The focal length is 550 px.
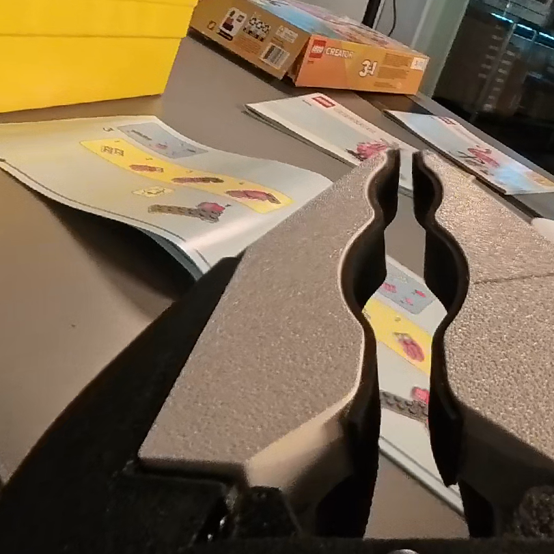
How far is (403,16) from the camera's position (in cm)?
346.5

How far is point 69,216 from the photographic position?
29.4 centimetres

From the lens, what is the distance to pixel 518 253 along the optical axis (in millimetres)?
90

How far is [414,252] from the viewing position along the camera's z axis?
35.0 cm

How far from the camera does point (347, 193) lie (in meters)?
0.11

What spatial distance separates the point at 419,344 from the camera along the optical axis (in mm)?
270
